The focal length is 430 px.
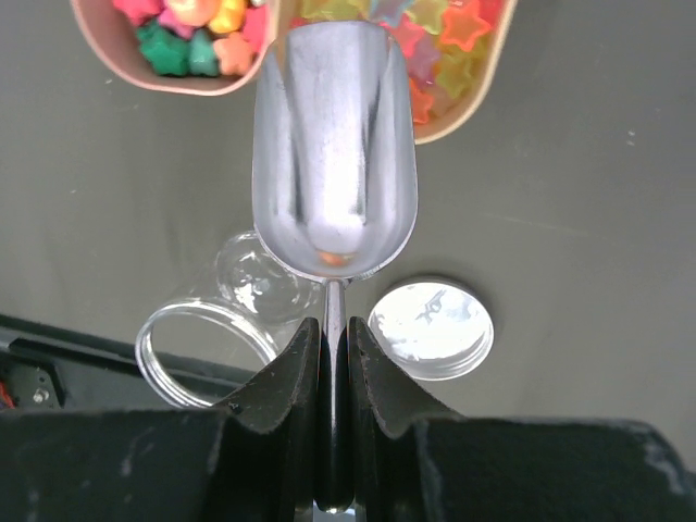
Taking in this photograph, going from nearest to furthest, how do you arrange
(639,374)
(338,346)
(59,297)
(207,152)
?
(338,346) < (207,152) < (639,374) < (59,297)

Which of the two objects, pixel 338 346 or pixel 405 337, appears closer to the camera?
pixel 338 346

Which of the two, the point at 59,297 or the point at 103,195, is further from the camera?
the point at 59,297

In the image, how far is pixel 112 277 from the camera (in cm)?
34.8

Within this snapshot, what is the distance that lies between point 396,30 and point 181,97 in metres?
0.140

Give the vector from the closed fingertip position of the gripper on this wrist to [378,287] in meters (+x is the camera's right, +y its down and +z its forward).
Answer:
(0.026, -0.004, 0.155)

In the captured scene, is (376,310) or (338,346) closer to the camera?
(338,346)

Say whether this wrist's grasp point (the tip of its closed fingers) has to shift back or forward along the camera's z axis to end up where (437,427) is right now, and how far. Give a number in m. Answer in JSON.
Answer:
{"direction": "back", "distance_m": 0.115}

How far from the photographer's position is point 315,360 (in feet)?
0.343

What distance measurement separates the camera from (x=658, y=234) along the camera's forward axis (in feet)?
0.816

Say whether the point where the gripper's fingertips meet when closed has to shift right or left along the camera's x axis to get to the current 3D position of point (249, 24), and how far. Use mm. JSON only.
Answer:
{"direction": "left", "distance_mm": 47}

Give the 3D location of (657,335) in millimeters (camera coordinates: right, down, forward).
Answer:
(207, 47, 282)

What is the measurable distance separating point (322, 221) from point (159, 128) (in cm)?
19.9

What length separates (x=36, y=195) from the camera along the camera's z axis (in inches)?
12.65

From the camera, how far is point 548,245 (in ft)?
0.869

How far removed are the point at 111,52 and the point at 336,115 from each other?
170 mm

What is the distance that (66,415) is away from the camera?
33mm

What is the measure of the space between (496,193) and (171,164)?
0.212 m

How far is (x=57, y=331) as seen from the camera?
0.396m

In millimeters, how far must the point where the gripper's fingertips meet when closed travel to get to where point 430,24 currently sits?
149

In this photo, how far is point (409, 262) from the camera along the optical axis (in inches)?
11.41

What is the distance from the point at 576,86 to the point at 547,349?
17.7 centimetres

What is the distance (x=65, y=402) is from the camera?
17.56 inches

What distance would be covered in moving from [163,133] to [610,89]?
0.862 feet

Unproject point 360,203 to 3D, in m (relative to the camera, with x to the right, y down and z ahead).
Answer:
(0.004, -0.019, 0.131)

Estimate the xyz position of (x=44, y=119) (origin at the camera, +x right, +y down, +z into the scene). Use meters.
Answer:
(-0.207, -0.099, 0.287)

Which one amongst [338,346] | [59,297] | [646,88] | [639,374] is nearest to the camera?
[338,346]
